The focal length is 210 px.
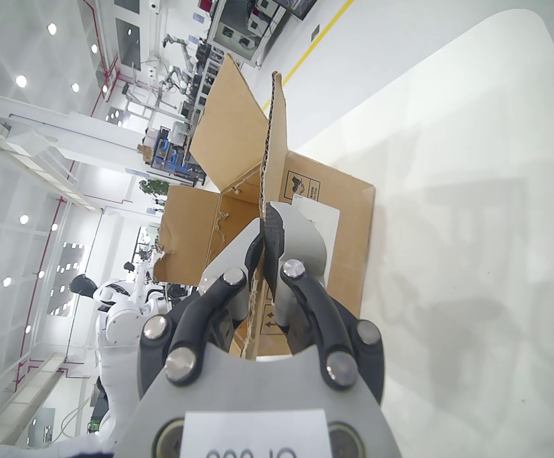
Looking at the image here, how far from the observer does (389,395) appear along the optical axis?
243 millimetres

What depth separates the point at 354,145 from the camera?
35.8cm

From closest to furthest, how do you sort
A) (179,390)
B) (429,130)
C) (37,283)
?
(179,390) → (429,130) → (37,283)

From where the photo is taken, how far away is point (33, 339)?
201.86 inches

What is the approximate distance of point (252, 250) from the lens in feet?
0.332

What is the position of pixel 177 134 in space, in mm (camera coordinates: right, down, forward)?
(-2555, -2380, 5173)

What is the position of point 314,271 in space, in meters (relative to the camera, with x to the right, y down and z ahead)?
(0.016, 0.018, 0.094)

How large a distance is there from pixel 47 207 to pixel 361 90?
8.278 m

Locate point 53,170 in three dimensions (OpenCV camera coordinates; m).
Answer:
(-5.241, -1.354, 4.440)

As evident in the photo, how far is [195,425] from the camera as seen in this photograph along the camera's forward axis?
1.88 inches

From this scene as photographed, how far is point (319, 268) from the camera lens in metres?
0.095

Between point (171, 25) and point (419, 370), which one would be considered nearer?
point (419, 370)

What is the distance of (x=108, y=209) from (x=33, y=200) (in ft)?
5.723

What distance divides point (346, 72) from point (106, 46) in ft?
24.835

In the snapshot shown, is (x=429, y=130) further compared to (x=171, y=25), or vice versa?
(x=171, y=25)

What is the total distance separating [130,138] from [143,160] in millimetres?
576

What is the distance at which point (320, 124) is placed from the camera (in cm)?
154.2

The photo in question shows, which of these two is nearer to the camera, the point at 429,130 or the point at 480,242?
the point at 480,242

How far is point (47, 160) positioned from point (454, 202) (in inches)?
279.65

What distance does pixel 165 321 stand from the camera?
7.0cm

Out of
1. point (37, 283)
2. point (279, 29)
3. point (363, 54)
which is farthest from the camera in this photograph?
point (37, 283)

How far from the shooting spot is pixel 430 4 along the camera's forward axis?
2.943 feet

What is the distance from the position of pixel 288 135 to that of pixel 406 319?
1.937 metres
